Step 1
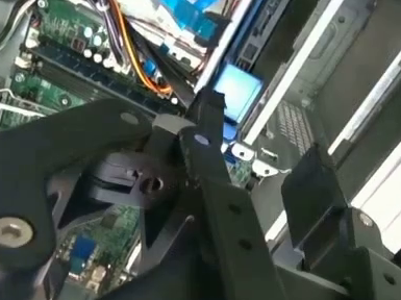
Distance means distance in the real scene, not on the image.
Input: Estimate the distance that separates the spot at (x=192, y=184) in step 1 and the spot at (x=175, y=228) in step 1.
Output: Roughly 1.2 cm.
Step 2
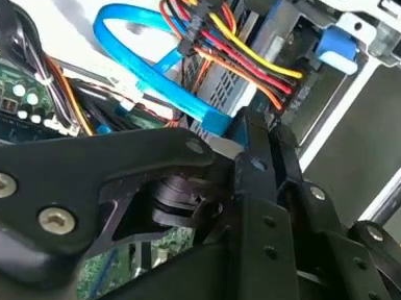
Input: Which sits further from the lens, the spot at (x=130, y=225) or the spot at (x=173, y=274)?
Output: The spot at (x=130, y=225) lies farther out.
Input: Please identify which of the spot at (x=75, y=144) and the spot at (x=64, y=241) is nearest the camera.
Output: Going with the spot at (x=64, y=241).
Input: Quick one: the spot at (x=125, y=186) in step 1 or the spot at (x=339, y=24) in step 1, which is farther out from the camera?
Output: The spot at (x=339, y=24) in step 1 is deeper.
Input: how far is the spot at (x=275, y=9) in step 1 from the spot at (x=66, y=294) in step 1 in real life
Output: Best guess: 35.0 cm.
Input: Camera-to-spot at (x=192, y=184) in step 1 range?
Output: It's about 9.4 cm away.
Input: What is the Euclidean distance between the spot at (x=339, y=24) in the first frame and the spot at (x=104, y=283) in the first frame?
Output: Just about 34.5 cm.
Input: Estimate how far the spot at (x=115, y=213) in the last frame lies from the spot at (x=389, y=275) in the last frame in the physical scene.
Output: I'd say 7.1 cm.
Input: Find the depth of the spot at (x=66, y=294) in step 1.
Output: 42.1 cm.
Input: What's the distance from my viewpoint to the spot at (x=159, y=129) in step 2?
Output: The camera is 11.1 cm from the spot at (x=159, y=129) in step 2.
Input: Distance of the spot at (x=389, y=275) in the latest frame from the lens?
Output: Roughly 10.2 cm.
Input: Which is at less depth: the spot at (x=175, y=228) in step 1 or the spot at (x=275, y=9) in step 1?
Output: The spot at (x=175, y=228) in step 1 is closest.
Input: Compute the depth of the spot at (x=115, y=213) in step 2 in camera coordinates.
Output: Its depth is about 9.7 cm.
